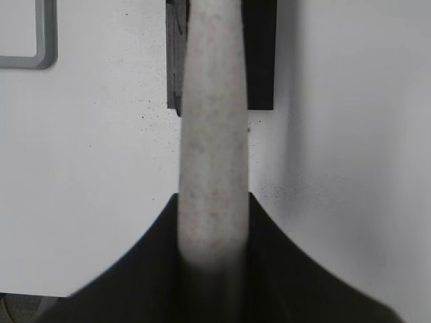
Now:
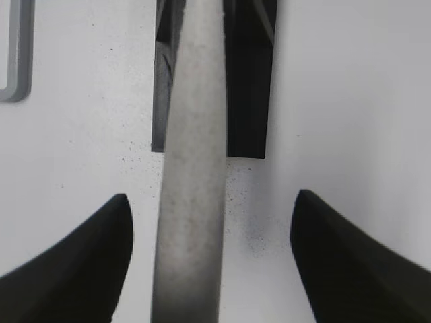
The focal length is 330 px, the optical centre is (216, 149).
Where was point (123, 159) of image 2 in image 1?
[143, 117]
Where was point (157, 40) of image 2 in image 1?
[167, 2]
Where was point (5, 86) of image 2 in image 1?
[34, 53]
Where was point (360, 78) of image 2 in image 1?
[365, 26]
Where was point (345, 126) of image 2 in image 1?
[352, 74]
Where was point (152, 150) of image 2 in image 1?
[168, 107]
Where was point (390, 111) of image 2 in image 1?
[396, 57]
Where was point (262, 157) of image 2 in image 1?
[271, 108]
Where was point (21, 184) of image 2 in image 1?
[53, 144]
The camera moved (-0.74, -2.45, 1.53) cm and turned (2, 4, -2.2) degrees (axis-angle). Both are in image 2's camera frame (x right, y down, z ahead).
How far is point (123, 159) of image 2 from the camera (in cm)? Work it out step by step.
Same point in image 1: (143, 117)
Lens distortion: small
Corrected for the turn = (143, 117) rotated by (-2, -4, 2.2) degrees = (120, 125)
Disparity in y = 125 - 159 = -34 px
Pixels from centre = 125 - 149 = -24 px
Depth = (focal length * move down - pixels from centre * move ahead) / disparity = (330 * (-2.45) - (-24) * 1.53) / (-34) = (-808.5 - (-36.72)) / (-34) = -771.78 / (-34) = 22.7 cm
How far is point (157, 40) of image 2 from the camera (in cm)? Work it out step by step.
Same point in image 1: (167, 2)
Lens distortion: small
Corrected for the turn = (167, 2) rotated by (-2, -4, 2.2) degrees = (150, 12)
Disparity in y = 12 - 40 = -28 px
Pixels from centre = 12 - 149 = -137 px
Depth = (focal length * move down - pixels from centre * move ahead) / disparity = (330 * (-2.45) - (-137) * 1.53) / (-28) = (-808.5 - (-209.61)) / (-28) = -598.89 / (-28) = 21.4 cm
